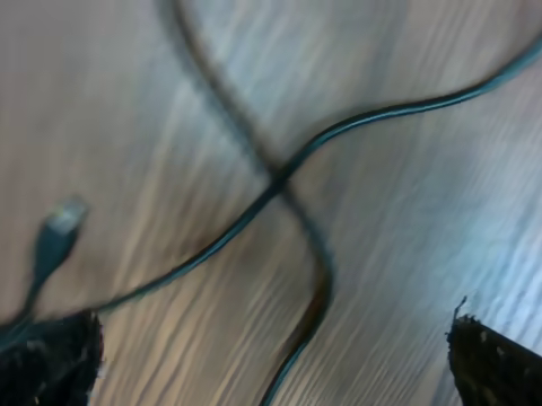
Work out how far the point at <317, 28> is from the camera's viewpoint. Reply in plain English.

Its depth is about 15.2 cm.

What distance is the point at <444, 147> from the camera at? Reply in plain English.

15.6 cm from the camera.

the depth at the point at <252, 21>? Reply in plain English.

The camera is 15.4 cm from the point at <252, 21>.

What's the distance from my viewpoint to the point at <398, 59>? Reply in plain English.

Around 15.1 cm.

Tell me the distance between the camera and the point at <369, 102>. Reply in plain English.

I'd estimate 15.6 cm.

depth from camera for the point at <282, 380>
Reply in plain English.

Around 19.3 cm.

How far apart, point to point, are the point at <369, 102> and the point at <282, 380>? Reply in plain English.

About 14.7 cm apart.

Work out how far the point at <103, 123> is from the camera's viewpoint. Reply in plain English.

Roughly 17.2 cm.

